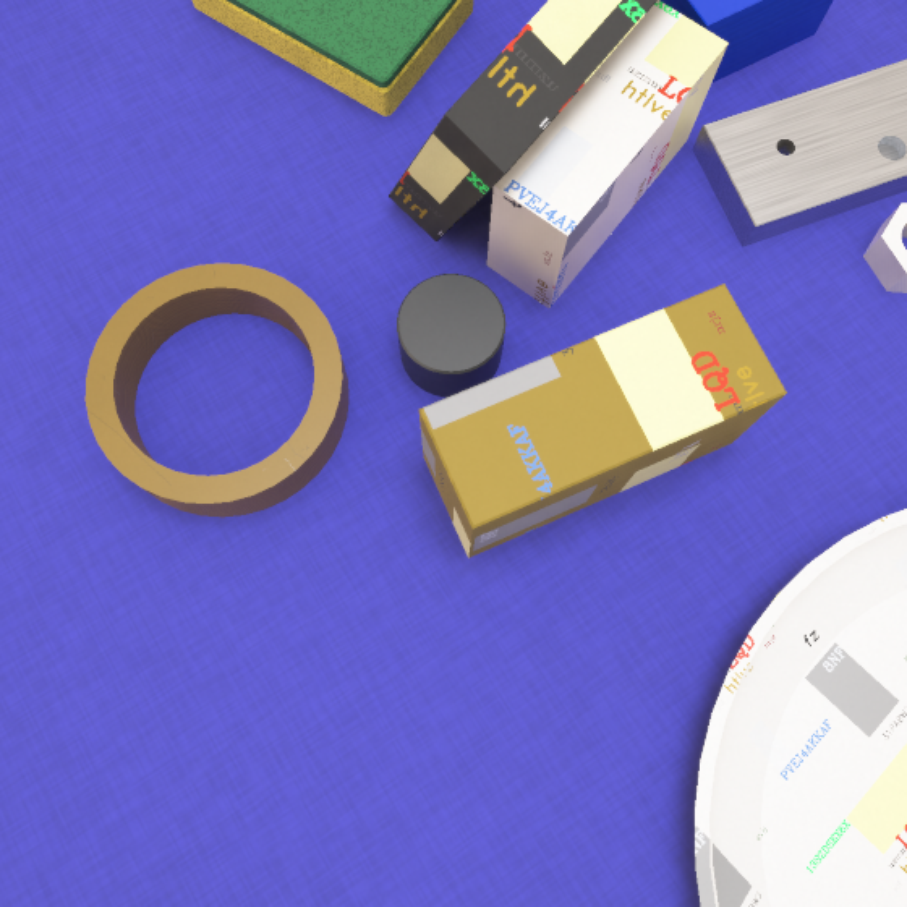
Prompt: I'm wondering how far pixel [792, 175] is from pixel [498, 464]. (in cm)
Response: approximately 19 centimetres

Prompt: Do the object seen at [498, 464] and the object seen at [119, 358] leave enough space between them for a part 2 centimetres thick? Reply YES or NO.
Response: YES

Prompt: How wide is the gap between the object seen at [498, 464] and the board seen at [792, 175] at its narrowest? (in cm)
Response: approximately 6 centimetres

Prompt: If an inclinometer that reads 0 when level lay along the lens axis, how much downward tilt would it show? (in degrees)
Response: approximately 74°

